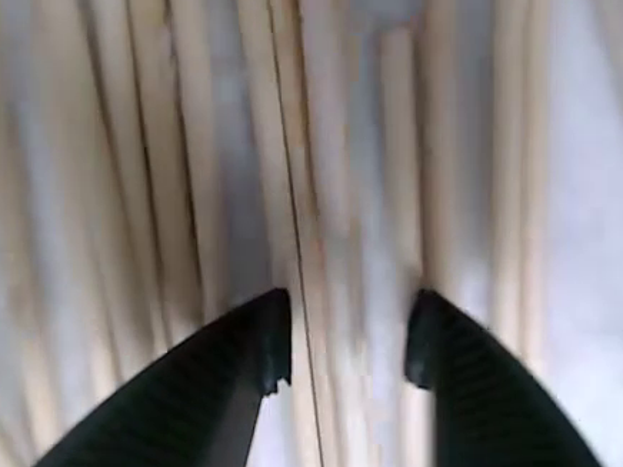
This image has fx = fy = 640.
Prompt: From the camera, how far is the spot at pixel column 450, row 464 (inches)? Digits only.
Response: 3.4

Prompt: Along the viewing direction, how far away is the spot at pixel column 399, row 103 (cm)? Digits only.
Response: 12.1

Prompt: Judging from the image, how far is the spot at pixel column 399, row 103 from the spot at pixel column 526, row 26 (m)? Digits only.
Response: 0.027

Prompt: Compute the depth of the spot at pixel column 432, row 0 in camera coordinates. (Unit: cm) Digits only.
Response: 11.6

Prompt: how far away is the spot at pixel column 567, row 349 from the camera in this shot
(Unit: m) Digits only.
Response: 0.142

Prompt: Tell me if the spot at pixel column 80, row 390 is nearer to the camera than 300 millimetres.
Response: yes

